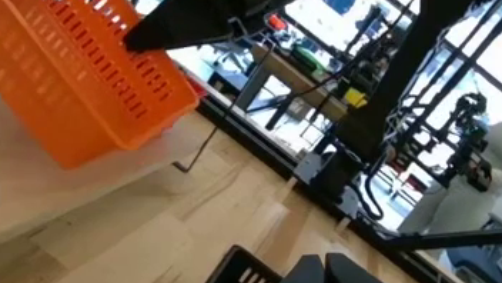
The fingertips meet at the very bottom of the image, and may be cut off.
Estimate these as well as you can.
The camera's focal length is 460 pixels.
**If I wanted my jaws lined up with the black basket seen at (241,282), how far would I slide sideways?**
left: 42 mm

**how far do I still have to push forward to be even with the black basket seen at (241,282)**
about 234 mm

